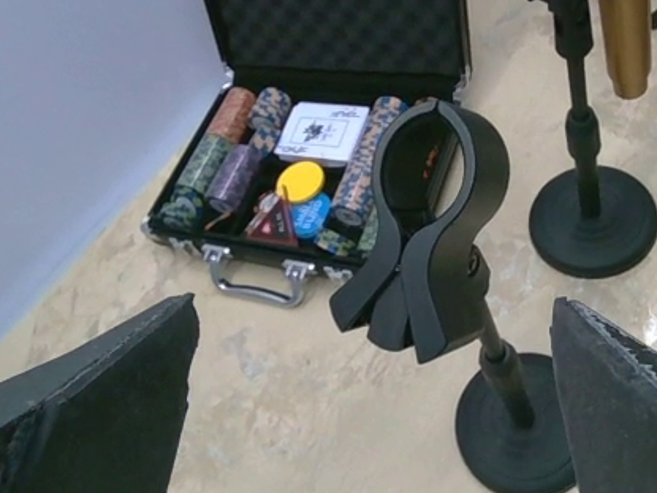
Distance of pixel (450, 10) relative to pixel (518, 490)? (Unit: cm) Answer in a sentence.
The real-world distance between pixel (518, 490) and pixel (450, 10) is approximately 42.5 centimetres.

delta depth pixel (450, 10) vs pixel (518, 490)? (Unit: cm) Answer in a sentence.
Taking pixel (518, 490) as the reference, pixel (450, 10) is farther away by 14.1 centimetres.

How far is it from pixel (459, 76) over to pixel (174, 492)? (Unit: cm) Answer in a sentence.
The estimated distance from pixel (174, 492) to pixel (459, 76) is 45.7 centimetres.

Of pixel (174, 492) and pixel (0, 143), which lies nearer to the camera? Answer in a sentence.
Of pixel (174, 492) and pixel (0, 143), the one in front from the camera's view is pixel (174, 492).

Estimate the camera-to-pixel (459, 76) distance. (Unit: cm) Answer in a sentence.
The camera is separated from pixel (459, 76) by 66.0 centimetres.

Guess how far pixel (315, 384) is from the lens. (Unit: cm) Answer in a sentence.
Pixel (315, 384) is at a depth of 60.3 centimetres.

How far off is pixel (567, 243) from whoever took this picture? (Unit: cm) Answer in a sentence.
The distance from the camera to pixel (567, 243) is 56.4 centimetres.

